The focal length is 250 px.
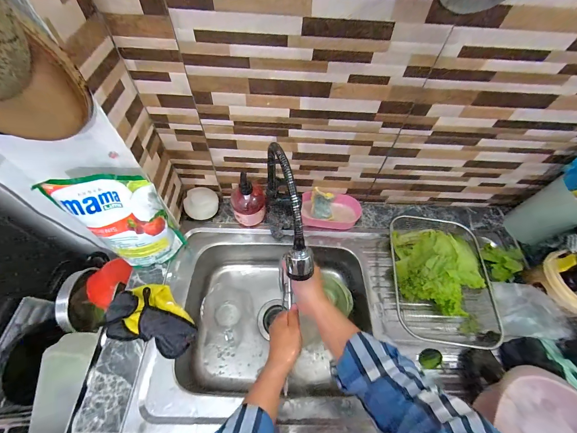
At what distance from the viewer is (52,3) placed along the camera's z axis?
28.0cm

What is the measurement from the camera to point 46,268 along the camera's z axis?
847mm

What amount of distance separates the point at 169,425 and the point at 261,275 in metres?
0.38

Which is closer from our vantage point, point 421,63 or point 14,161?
point 421,63

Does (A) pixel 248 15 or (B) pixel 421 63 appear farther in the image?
(B) pixel 421 63

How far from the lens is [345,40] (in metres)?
0.38

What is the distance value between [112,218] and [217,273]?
332 mm

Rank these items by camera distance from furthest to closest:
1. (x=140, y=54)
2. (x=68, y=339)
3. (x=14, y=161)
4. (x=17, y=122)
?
(x=68, y=339), (x=14, y=161), (x=140, y=54), (x=17, y=122)

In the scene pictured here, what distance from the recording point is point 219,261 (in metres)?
0.74

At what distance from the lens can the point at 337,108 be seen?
46.4 cm

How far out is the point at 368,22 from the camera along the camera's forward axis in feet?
1.17

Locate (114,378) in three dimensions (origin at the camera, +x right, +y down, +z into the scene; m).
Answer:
(-0.329, 0.306, 0.475)

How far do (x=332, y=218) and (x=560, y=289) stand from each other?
47.6 cm

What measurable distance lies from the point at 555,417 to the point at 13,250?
134.5 cm

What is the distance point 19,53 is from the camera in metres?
0.25

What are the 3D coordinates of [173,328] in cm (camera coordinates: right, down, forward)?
(-24.0, 23.4, 52.6)

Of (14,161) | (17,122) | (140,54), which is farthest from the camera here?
(14,161)

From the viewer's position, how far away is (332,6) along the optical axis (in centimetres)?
34.0

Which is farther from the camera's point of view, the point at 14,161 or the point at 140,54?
the point at 14,161

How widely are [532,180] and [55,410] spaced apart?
1275 millimetres

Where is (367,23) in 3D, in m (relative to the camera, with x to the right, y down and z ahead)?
(0.112, -0.274, 0.357)

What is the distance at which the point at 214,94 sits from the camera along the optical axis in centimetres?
44.9

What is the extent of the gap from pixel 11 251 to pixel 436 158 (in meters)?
1.22
